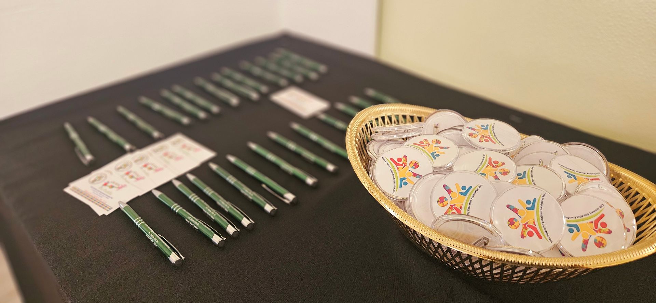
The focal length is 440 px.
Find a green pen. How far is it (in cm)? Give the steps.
Position in the image: (191, 220)
Opposite edges: (151, 190), (224, 245)
Apparent size = √((224 - 151)² + (245 - 190)²) = 91 px
Actual size ≈ 9.2 cm
Depth = focal length · actual size / apparent size = 440 · 9.2 / 91 = 44.5 cm
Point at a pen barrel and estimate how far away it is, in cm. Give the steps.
Position in the image: (303, 152)
Opposite edges: (270, 135), (335, 169)
Apparent size = √((335 - 270)² + (169 - 135)²) = 73 px
Actual size ≈ 9.2 cm
Depth = focal length · actual size / apparent size = 440 · 9.2 / 73 = 55.5 cm
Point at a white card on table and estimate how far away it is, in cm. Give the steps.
Position in the image: (300, 101)
Opposite edges: (271, 94), (327, 109)
Apparent size = √((327 - 271)² + (109 - 94)²) = 58 px
Actual size ≈ 9.0 cm
Depth = focal length · actual size / apparent size = 440 · 9.0 / 58 = 68.3 cm
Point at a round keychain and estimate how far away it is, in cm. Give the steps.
Position in the image: (468, 229)
Opposite edges: (434, 221), (502, 239)
Apparent size = √((502 - 434)² + (239 - 221)²) = 70 px
Actual size ≈ 5.5 cm
Depth = focal length · actual size / apparent size = 440 · 5.5 / 70 = 34.6 cm
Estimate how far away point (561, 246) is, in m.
0.34
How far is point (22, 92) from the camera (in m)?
0.64
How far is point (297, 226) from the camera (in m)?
0.46
